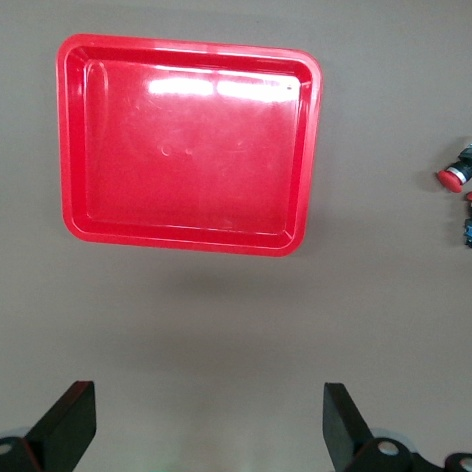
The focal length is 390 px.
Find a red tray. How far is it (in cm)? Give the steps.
Pixel: (187, 140)
Endpoints: (59, 135), (314, 155)
Size in the image = √((314 - 59)² + (155 - 135)²) = 256 px
Real size ≈ 33.2 cm
Depth = focal length · real size / size in the image = 390 · 33.2 / 256 = 50.6 cm
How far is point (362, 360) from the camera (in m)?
0.608
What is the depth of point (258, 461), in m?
0.664
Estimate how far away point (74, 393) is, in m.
0.136
